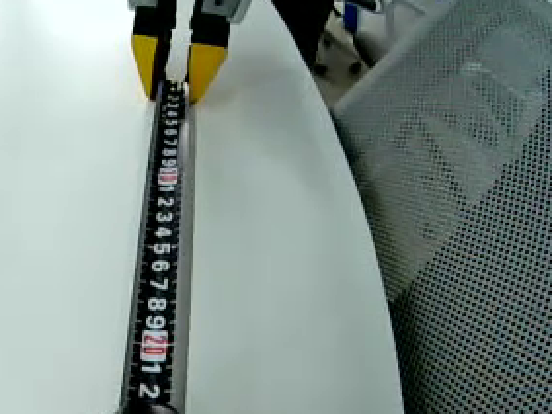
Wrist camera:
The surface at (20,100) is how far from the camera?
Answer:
From the lens, the surface at (20,100) is about 257 millimeters away.
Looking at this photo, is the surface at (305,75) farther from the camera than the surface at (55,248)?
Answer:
Yes
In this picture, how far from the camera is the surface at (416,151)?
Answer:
The surface at (416,151) is at a depth of 295 millimeters.
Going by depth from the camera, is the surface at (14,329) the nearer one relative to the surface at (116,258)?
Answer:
Yes
